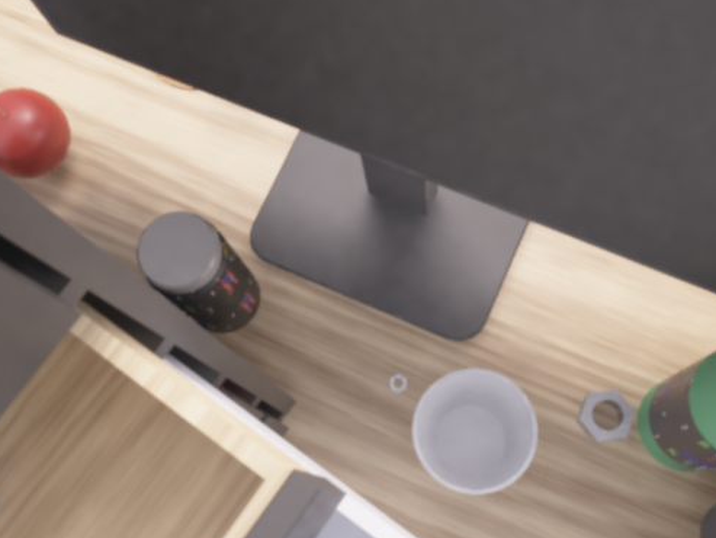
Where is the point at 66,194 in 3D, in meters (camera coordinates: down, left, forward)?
(-0.067, 0.264, 0.794)

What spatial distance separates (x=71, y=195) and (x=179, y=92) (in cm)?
13.6

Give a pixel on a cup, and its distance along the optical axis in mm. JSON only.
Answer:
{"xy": [475, 431], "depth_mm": 701}

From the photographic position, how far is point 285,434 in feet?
2.30

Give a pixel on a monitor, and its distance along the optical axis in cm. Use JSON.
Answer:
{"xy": [562, 101], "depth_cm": 44.2}

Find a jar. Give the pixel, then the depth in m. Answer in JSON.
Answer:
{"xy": [198, 271], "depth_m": 0.605}

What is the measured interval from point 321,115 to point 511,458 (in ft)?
0.96

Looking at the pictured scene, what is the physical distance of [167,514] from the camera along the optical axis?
0.38 meters

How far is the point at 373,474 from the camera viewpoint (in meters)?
0.70

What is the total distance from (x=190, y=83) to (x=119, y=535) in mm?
386

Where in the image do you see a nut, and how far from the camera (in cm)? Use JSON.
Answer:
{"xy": [620, 409], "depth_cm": 68.3}

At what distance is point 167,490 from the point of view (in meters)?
0.38

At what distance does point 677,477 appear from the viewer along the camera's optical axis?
681 mm

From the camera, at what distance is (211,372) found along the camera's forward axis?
0.51 m

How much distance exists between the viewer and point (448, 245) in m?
0.74

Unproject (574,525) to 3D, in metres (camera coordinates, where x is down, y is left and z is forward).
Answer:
(0.203, -0.172, 0.678)

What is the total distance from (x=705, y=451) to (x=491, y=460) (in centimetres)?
18.0

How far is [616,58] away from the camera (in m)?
0.39
